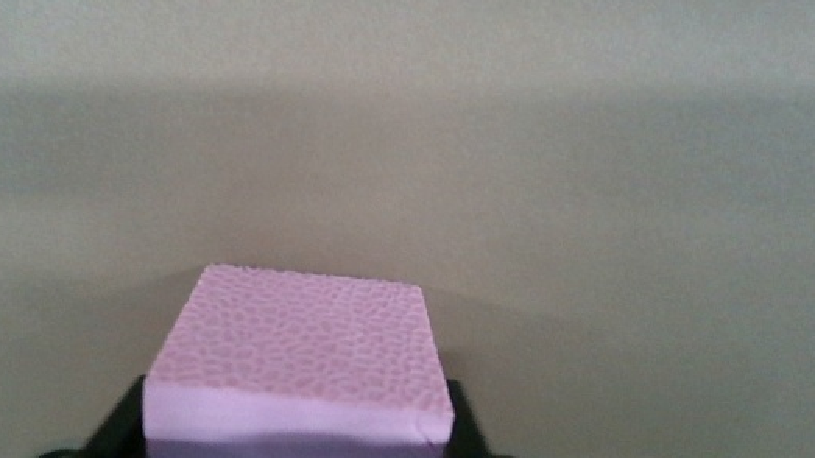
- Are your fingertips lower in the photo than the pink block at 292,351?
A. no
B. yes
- B
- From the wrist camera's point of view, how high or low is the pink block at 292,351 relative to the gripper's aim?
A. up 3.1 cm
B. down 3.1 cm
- A
